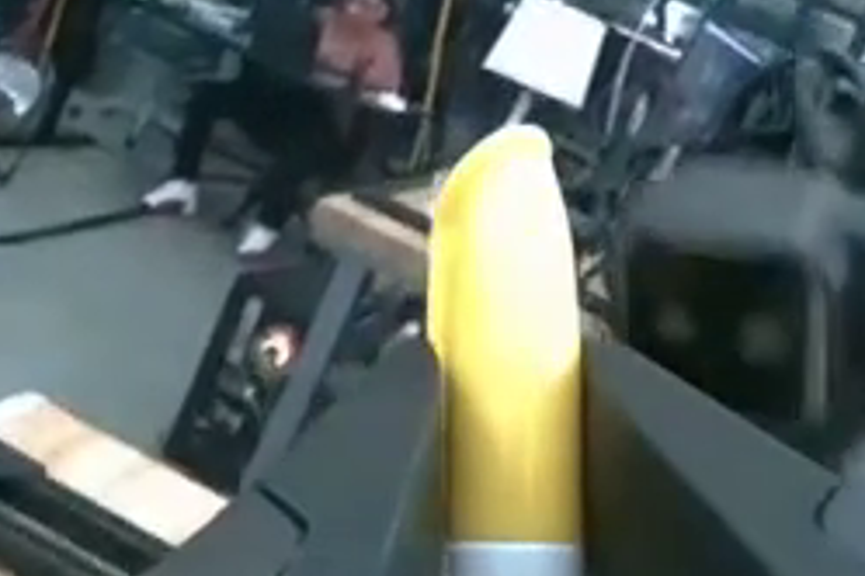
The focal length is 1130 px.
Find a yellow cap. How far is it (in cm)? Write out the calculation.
Position in the image: (501, 251)
Edge pixels: (434, 343), (579, 331)
Size in the image = sqrt((579 - 434)^2 + (343 - 331)^2) = 145 px
True size ≈ 1.3 cm
Depth = focal length * true size / size in the image = 1130 * 1.3 / 145 = 10.1 cm
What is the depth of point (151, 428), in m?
2.771
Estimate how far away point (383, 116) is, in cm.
407.1
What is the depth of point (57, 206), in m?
4.104
